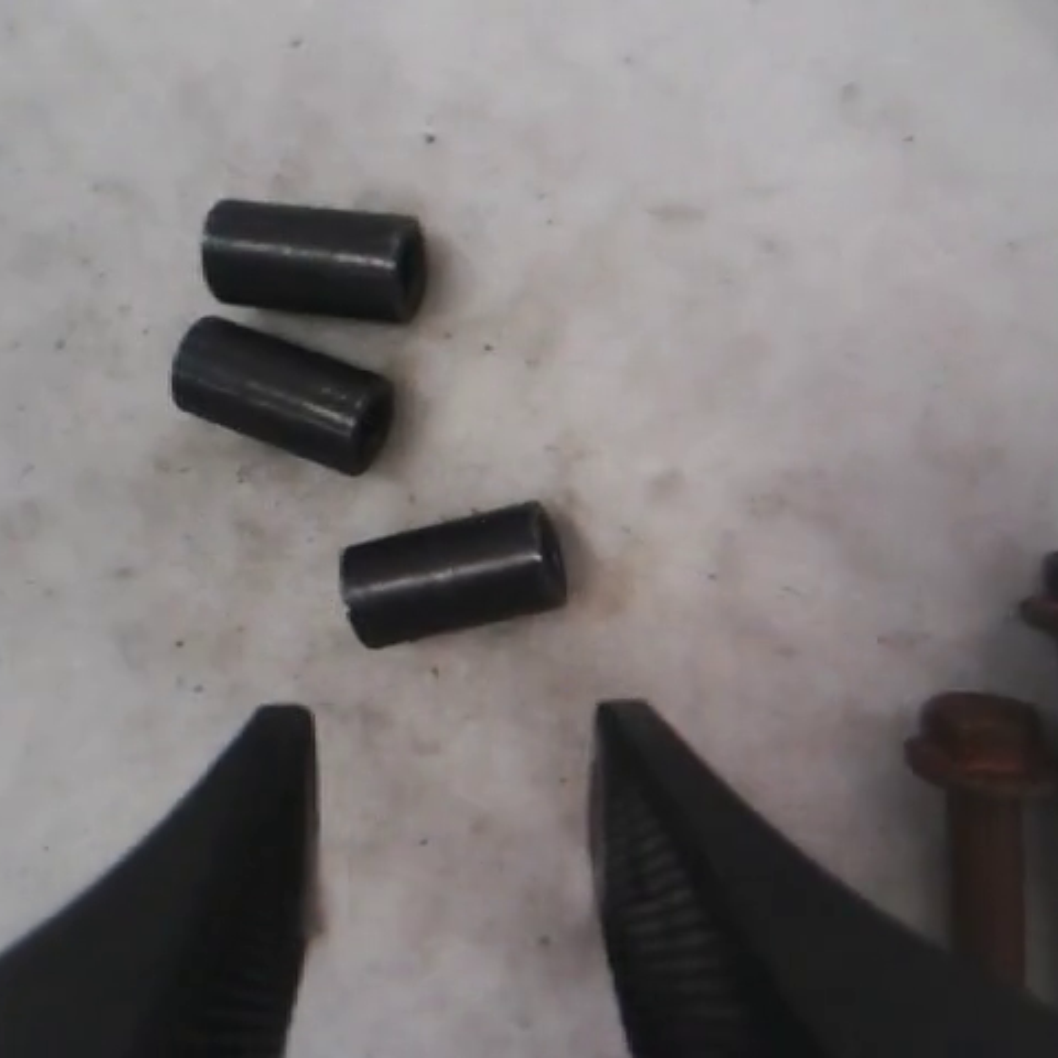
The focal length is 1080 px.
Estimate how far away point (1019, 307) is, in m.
0.16
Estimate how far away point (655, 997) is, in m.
0.09
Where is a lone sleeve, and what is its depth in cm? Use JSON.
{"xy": [455, 574], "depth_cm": 16.8}
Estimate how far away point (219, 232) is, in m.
0.17
